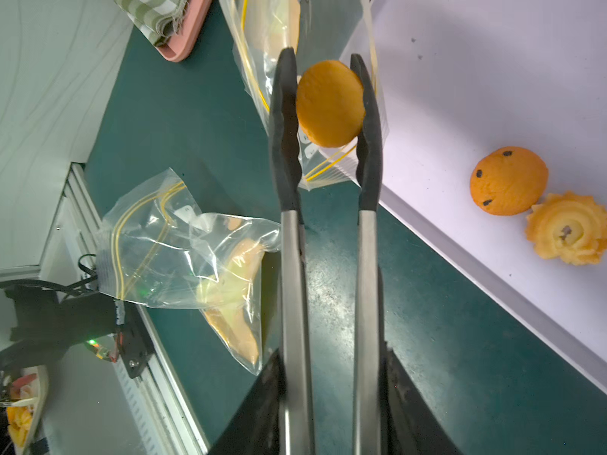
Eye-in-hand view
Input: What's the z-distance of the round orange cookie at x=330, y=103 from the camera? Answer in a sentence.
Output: The camera is separated from the round orange cookie at x=330, y=103 by 10.0 cm.
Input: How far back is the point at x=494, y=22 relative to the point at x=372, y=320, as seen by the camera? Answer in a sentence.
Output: Compared with the point at x=372, y=320, the point at x=494, y=22 is farther from the lens by 8.9 cm.
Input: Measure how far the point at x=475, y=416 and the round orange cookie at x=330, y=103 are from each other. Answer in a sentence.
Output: The distance from the point at x=475, y=416 to the round orange cookie at x=330, y=103 is 21.6 cm.
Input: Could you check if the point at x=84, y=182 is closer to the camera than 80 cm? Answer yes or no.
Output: Yes.
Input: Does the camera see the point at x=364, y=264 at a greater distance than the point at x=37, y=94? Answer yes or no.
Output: No.
